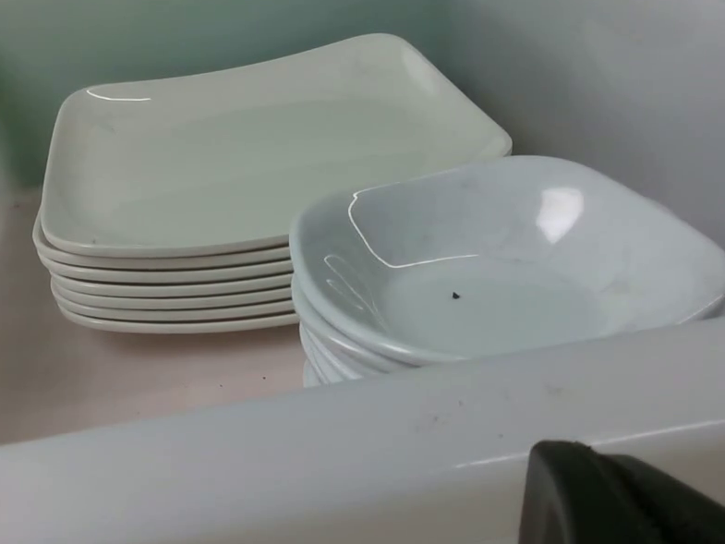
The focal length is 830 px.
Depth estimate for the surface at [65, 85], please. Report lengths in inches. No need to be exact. 22
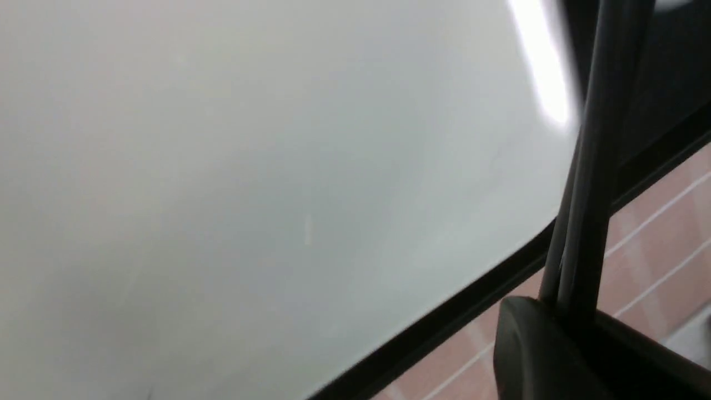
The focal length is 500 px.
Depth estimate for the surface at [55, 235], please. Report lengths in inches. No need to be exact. 7
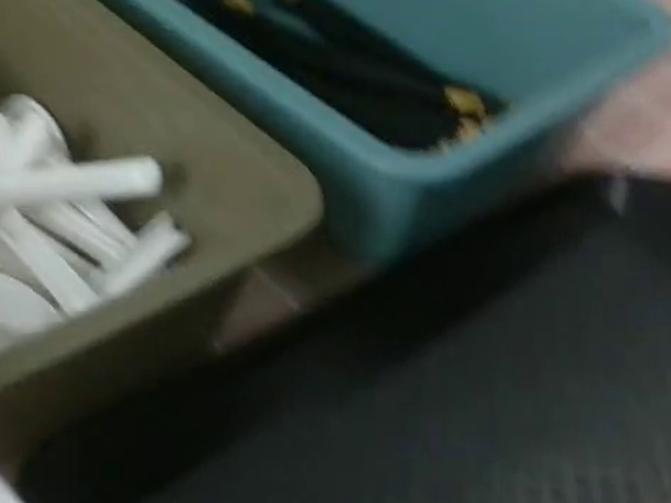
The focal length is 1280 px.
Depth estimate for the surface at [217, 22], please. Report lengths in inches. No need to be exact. 31
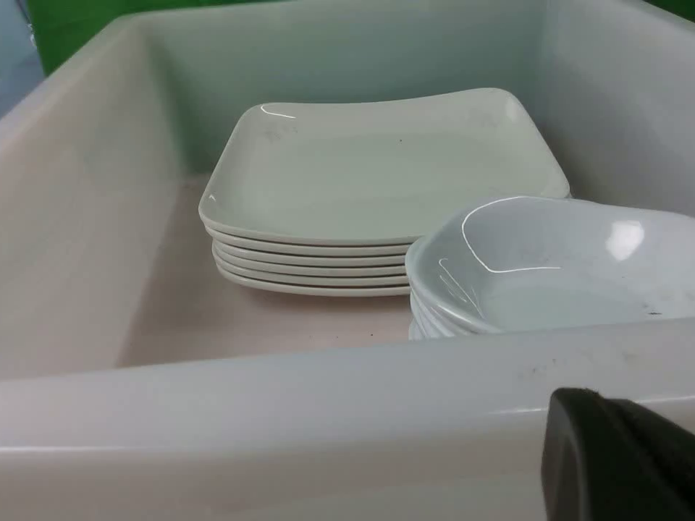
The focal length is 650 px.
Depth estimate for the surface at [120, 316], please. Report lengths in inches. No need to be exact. 16
